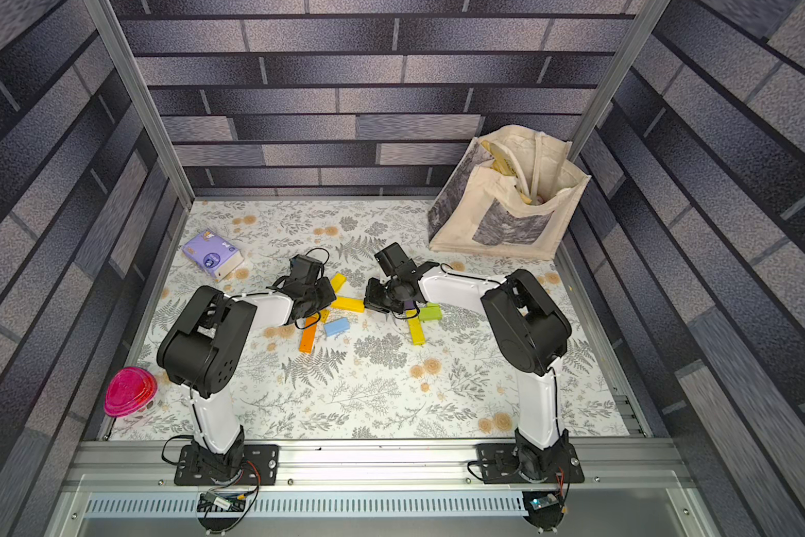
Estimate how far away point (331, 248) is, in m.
1.112
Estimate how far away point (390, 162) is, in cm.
117.4
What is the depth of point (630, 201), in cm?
89.4
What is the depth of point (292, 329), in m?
0.946
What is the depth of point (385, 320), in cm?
96.2
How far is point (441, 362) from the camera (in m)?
0.898
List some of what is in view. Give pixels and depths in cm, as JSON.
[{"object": "canvas tote bag", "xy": [506, 190], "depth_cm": 88.9}]
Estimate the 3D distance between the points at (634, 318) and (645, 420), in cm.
22.9
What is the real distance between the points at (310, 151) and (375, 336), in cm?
57.9
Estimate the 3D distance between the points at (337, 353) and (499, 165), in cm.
62.0
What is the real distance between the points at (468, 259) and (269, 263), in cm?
58.0
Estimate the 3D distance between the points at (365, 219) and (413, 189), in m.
0.209
